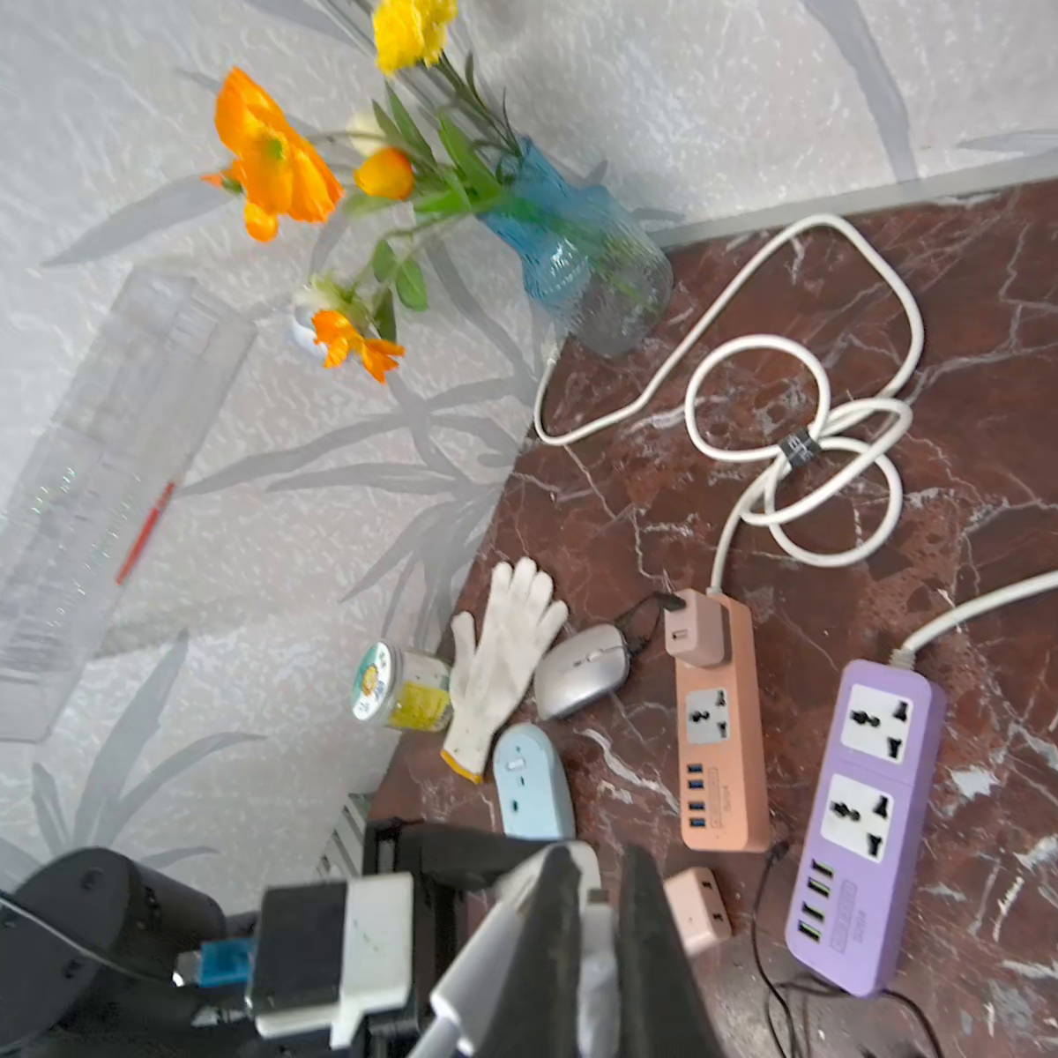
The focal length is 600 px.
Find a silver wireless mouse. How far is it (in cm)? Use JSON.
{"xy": [587, 666], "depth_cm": 51.3}
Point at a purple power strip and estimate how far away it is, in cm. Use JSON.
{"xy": [887, 725], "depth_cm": 33.6}
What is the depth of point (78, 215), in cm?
48.8
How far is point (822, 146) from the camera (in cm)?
51.1
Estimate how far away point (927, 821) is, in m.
0.334
